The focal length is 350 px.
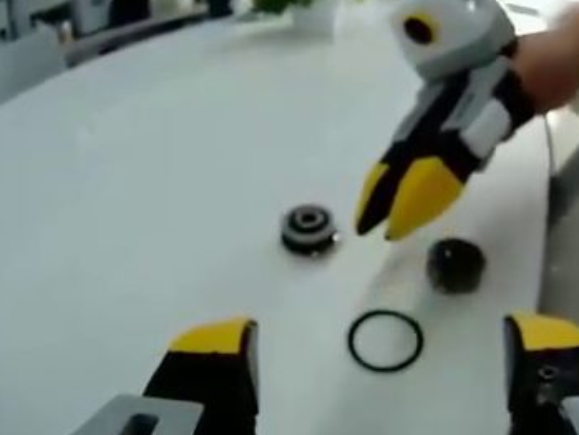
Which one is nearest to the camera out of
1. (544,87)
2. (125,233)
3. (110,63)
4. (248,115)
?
(544,87)

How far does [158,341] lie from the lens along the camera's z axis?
0.216 m

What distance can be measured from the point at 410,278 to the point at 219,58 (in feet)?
2.168

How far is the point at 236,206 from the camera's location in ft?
1.035

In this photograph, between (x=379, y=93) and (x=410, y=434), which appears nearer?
(x=410, y=434)

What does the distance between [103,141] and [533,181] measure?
1.770ft

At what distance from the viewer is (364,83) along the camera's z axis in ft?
1.743

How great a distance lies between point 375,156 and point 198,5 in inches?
97.63

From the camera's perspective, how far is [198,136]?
428 mm

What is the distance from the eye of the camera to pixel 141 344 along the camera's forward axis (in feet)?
0.701

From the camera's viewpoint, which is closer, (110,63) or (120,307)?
(120,307)

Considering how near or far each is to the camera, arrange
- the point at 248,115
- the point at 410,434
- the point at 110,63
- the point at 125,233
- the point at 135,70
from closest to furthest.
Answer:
the point at 410,434 < the point at 125,233 < the point at 248,115 < the point at 135,70 < the point at 110,63

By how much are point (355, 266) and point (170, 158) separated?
0.255 metres

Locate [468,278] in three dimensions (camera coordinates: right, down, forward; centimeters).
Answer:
(11.3, 4.3, 20.6)

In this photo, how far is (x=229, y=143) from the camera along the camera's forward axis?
1.337 feet

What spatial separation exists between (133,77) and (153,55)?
0.189 metres

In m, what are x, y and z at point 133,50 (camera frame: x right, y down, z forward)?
(-0.505, -0.469, 0.922)

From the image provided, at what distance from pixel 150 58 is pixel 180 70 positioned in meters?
0.205

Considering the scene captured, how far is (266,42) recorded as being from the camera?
80.6 centimetres

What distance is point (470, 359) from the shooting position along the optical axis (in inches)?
7.08

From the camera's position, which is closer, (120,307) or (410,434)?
(410,434)

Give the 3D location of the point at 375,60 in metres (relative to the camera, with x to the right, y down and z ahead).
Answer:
(0.163, -0.308, 0.631)

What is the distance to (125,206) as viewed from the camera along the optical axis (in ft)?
1.081
